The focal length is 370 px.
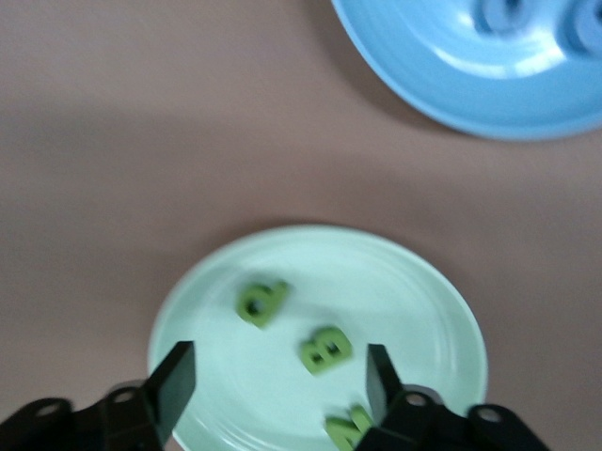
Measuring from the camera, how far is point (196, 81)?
192 mm

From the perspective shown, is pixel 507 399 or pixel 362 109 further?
pixel 507 399

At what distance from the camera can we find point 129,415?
0.099 m

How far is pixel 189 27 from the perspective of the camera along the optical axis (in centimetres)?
18.4

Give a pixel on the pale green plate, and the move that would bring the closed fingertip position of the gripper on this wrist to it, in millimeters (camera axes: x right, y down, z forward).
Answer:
(225, 282), offset (-36, -31, 52)

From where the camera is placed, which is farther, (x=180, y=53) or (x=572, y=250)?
(x=572, y=250)

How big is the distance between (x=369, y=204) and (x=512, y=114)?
83 millimetres

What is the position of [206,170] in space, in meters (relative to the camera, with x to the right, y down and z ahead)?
(-0.055, -0.033, 0.206)

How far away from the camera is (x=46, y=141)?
0.204 m

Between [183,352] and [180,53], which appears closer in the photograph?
[183,352]

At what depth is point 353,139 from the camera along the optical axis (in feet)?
0.650

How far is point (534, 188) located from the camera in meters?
0.203

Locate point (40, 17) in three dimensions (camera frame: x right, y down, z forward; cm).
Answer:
(-13.4, -10.9, 18.5)

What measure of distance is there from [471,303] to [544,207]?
70 mm

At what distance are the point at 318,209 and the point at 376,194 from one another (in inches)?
1.34

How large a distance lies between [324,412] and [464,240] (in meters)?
0.147

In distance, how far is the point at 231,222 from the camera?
8.43 inches

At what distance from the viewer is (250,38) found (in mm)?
185

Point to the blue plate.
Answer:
[442,85]
